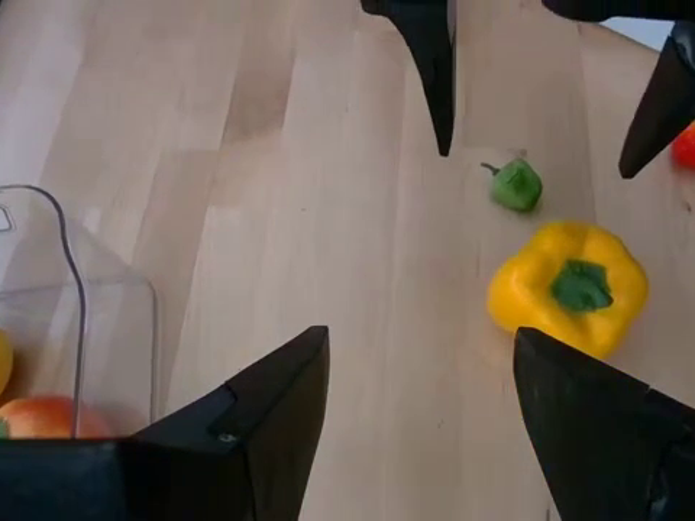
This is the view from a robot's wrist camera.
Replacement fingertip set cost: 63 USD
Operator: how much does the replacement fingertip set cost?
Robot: The replacement fingertip set costs 63 USD.
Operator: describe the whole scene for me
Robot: Black gripper fingers reach in over a light wooden surface. On the right are a yellow bell pepper with a green stem, a small green pepper-like item and part of something red at the edge. On the left, a clear plastic container holds a reddish-orange item and part of a yellow one.
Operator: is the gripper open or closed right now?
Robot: The gripper is open, with a wide gap between its fingers.
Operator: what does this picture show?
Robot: A wrist-camera view of black gripper fingers above a wooden table with a yellow bell pepper, a small green pepper-like item and a clear container with colorful produce-like items.
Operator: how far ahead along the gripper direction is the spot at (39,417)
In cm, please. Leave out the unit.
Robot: 10.9
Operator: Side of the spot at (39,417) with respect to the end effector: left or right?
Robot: left
